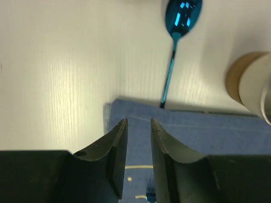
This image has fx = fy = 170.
- How far are you from the cup located at (249, 82)? Measure from the fingertips. Answer in cm. Format: JSON
- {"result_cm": 12.2}
- What's the z-distance of the placemat located at (211, 126) from the camera? Answer in cm. Format: JSON
- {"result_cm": 23.7}
- Let me know the depth of the blue spoon located at (182, 17). Answer in cm. Format: JSON
- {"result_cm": 18.5}
- If I wanted my jaws lined up with the blue spoon located at (182, 17), how far would I slide sideways? Answer in cm. Format: JSON Positive means left.
- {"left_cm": -4.8}
- Which side of the fingers is the placemat located at (211, 126) on, and how far over? Answer in cm. Format: JSON Use signs: + is left.
- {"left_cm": -10.5}
